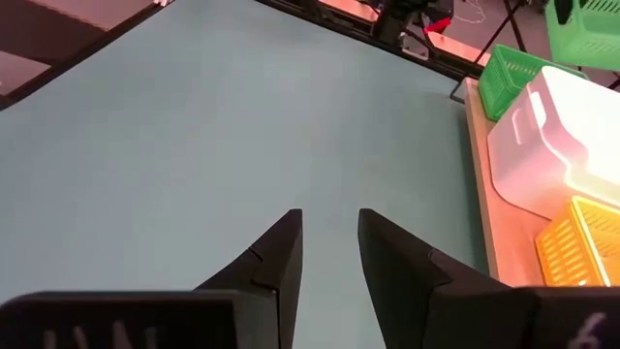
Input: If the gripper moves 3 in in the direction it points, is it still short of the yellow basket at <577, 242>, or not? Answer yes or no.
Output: yes
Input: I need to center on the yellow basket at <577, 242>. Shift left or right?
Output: right
